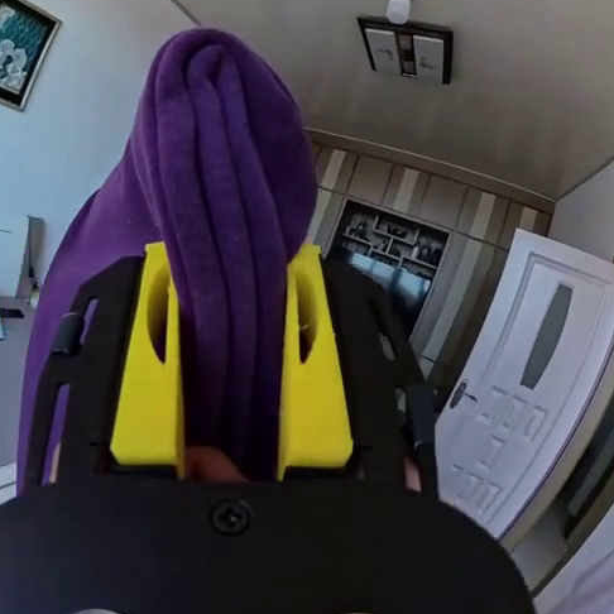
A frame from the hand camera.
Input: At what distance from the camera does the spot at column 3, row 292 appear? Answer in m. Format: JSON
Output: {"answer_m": 1.800}
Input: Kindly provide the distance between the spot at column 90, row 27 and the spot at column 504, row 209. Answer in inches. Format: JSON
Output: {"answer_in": 177.2}
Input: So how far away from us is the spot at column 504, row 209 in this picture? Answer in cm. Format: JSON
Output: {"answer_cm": 382.1}
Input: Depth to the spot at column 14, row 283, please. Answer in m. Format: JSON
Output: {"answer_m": 1.872}
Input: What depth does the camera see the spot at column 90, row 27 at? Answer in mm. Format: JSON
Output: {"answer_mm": 1678}
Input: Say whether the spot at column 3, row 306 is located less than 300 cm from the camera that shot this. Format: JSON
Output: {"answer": true}
